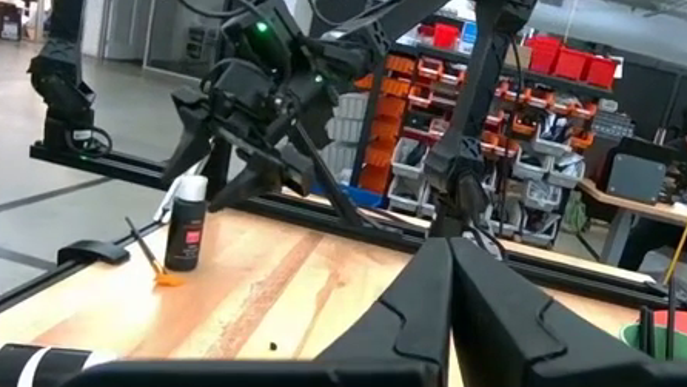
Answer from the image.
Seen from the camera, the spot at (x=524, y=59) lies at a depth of 2.02 m.
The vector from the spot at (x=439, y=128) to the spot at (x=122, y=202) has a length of 1.73 m.
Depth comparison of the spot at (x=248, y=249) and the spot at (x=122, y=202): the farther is the spot at (x=122, y=202).
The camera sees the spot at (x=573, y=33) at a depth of 3.87 m.
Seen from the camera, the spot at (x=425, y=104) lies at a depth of 2.23 m.
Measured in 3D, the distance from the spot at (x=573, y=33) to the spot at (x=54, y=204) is 3.80 m.
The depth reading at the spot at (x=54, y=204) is 2.62 m.
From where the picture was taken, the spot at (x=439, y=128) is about 2.29 m away.
